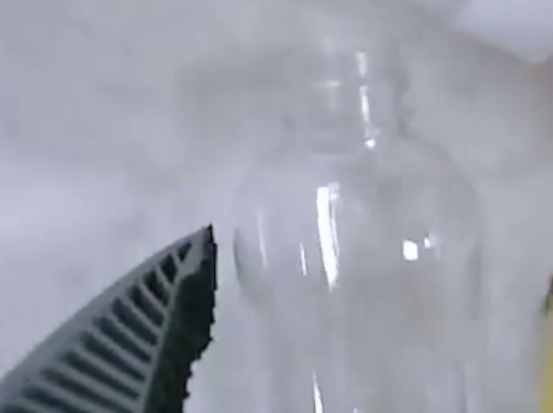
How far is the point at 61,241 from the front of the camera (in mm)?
146

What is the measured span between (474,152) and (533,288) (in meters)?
0.034

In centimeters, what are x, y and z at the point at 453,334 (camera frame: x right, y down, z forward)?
(3.6, 2.6, 14.8)

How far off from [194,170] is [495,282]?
0.067m

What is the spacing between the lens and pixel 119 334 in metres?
0.102

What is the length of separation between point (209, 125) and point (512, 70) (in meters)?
0.059

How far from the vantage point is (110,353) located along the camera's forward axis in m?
0.099

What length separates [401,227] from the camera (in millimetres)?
138

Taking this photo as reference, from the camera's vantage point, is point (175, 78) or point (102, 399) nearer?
point (102, 399)

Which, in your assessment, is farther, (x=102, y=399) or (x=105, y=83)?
(x=105, y=83)

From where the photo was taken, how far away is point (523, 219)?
14.8cm

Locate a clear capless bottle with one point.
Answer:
[358, 334]

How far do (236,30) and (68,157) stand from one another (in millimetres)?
41

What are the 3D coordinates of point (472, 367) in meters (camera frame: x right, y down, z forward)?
(0.041, 0.034, 0.154)

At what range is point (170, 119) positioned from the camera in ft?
0.453

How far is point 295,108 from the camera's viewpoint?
0.138 meters

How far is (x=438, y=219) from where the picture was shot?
14.1cm

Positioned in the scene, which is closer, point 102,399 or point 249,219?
point 102,399
